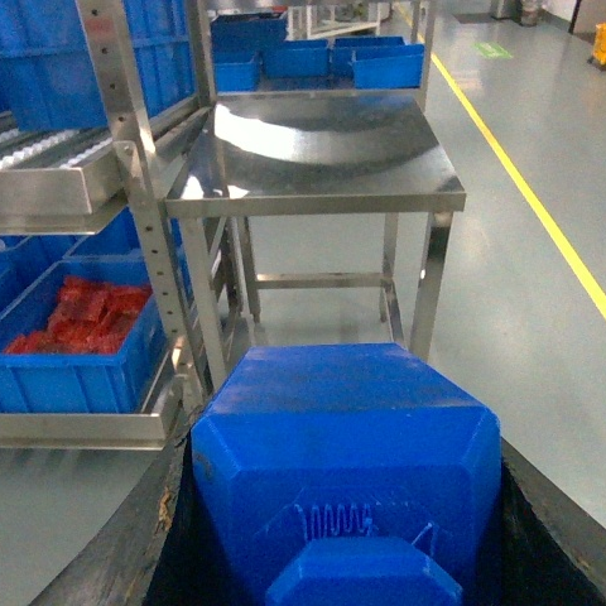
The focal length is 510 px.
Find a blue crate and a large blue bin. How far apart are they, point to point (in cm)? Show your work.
Blue crate: at (44, 381), depth ≈ 107.3 cm
Large blue bin: at (350, 442), depth ≈ 7.1 cm
Difference across the image ≈ 54.3 cm
Depth difference = 107.3 − 7.1 = 100.2 cm
Distance = √(difference across the image² + depth difference²) = √(54.3² + 100.2²) = 114.0 cm
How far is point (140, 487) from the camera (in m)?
0.072
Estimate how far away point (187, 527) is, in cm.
6.3
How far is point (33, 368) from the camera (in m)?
1.052
